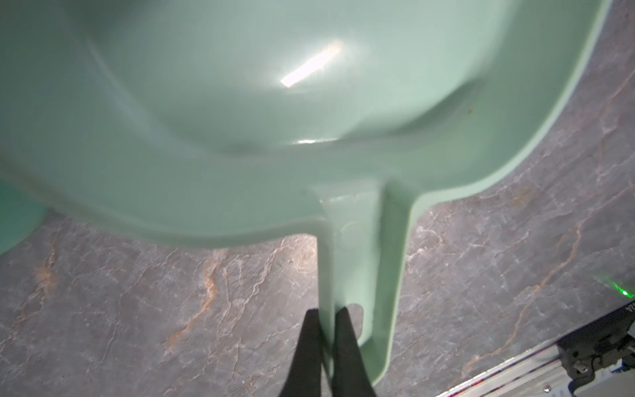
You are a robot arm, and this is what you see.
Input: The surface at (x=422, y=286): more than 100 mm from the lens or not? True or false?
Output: True.
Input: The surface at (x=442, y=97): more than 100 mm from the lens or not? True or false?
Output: False.
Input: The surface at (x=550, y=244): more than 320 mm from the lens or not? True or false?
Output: False.
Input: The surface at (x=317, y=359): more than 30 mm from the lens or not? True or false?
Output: True.
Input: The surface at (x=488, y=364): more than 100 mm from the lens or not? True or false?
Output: True.
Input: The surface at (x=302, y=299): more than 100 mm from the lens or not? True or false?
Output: True.
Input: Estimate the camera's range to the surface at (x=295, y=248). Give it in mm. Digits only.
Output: 177
